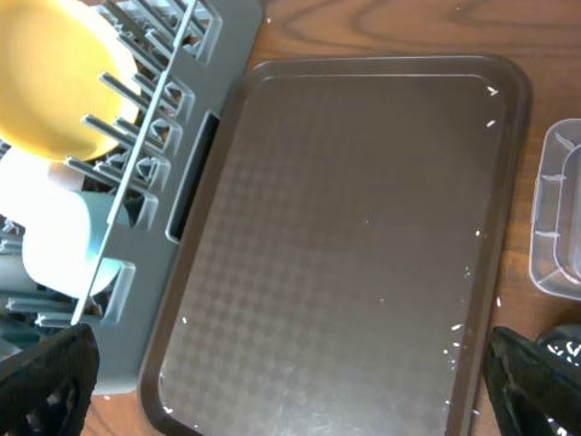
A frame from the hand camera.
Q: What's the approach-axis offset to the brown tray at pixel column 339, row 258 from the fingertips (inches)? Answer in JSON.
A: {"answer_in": 9.4}
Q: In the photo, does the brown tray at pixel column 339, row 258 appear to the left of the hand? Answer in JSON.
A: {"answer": false}
